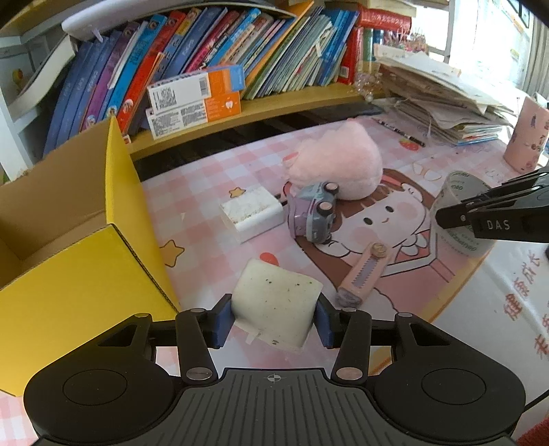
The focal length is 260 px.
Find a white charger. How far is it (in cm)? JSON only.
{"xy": [252, 214], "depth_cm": 23.5}
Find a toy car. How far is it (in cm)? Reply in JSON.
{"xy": [314, 213], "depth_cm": 21.5}
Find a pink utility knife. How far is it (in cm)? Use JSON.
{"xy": [363, 274], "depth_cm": 19.9}
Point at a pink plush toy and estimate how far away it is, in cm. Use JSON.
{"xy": [339, 161], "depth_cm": 23.7}
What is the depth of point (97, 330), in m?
0.135
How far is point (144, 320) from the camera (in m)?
0.088
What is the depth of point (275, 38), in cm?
34.8
